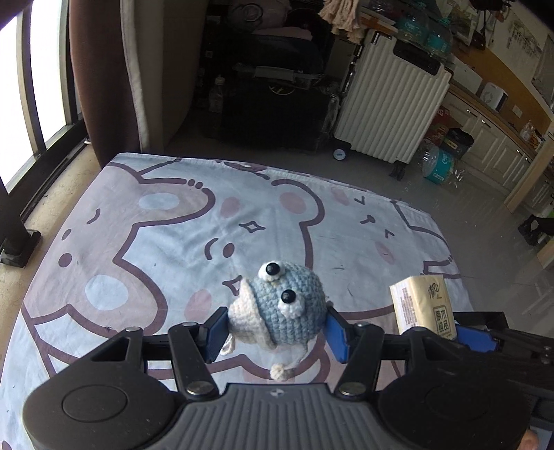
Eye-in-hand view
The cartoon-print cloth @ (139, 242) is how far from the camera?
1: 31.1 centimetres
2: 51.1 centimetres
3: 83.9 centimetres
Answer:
1
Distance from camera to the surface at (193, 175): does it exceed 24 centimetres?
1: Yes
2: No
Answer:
1
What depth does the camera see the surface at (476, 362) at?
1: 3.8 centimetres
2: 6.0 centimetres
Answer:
2
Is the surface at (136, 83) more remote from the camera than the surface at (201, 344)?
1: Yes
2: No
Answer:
1
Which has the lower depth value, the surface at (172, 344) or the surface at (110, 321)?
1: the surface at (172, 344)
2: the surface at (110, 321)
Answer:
1
